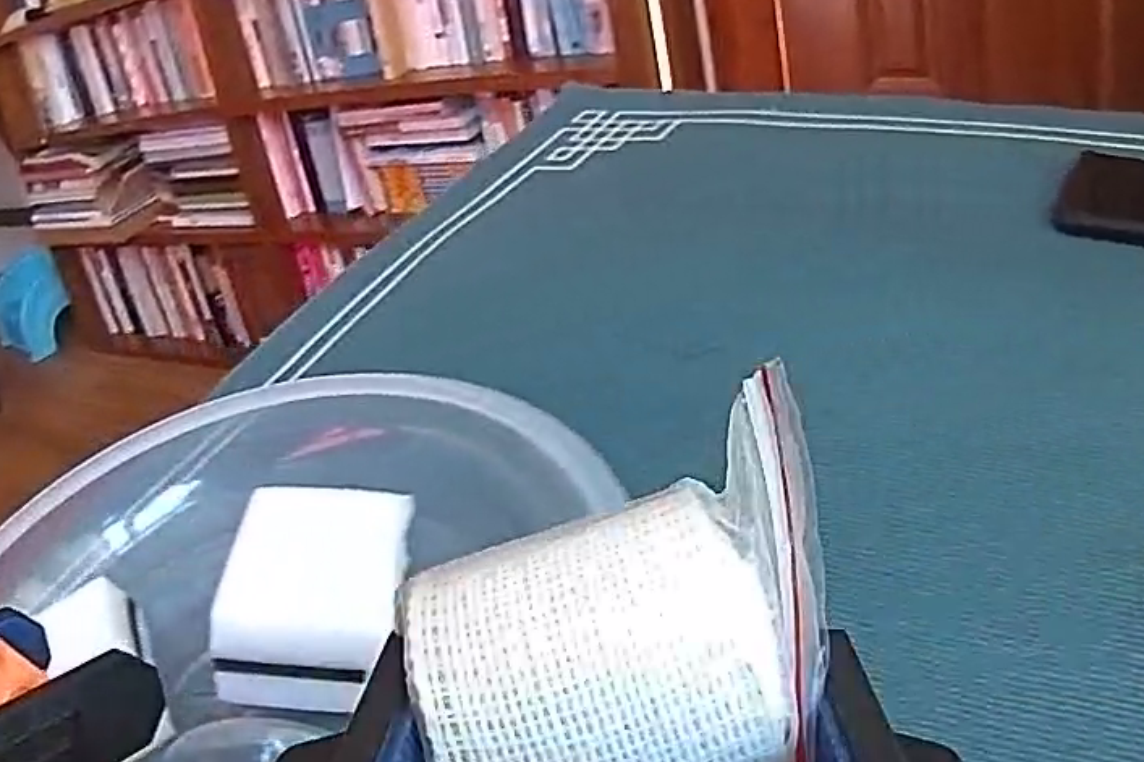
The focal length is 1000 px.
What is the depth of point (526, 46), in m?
1.391
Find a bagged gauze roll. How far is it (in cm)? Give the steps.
Position in the image: (620, 668)
Edge pixels: (422, 730), (817, 551)
Size in the image = √((817 − 422)² + (730 − 551)²) = 434 px
Actual size ≈ 4.7 cm
Depth = focal length × actual size ÷ size in the image = 1000 × 4.7 ÷ 434 = 10.8 cm
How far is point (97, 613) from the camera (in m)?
0.248
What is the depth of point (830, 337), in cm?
35.1
